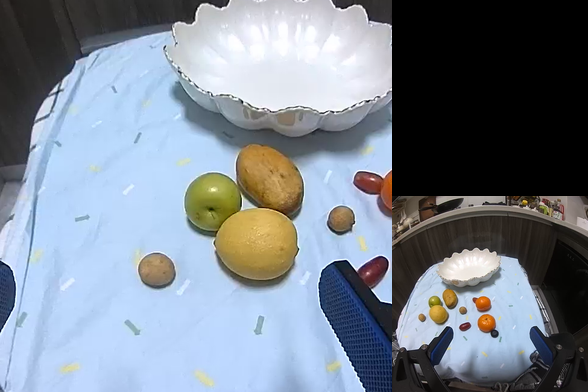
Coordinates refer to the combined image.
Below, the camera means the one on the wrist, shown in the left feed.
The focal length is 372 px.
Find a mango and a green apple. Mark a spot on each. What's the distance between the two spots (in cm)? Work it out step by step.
Mango: pixel (269, 178), depth ≈ 30.4 cm
Green apple: pixel (212, 200), depth ≈ 28.8 cm
Offset in the image plane ≈ 5.3 cm
Depth offset = 30.4 - 28.8 = 1.6 cm
Straight-line distance = √(offset in the image plane² + depth offset²) = √(5.3² + 1.6²) = 5.5 cm
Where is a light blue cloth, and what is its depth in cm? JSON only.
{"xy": [171, 351], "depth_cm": 23.7}
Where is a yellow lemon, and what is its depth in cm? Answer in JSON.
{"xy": [256, 244], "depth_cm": 24.4}
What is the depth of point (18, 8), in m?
0.68
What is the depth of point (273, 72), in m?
0.45
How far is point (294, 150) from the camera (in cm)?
35.6
